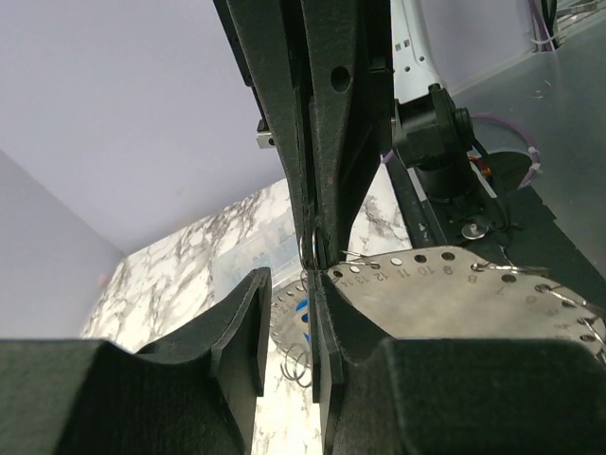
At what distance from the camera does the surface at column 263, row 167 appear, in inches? approximately 32 inches
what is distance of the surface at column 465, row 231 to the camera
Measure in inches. approximately 18 inches
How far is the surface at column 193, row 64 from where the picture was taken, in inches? approximately 27 inches
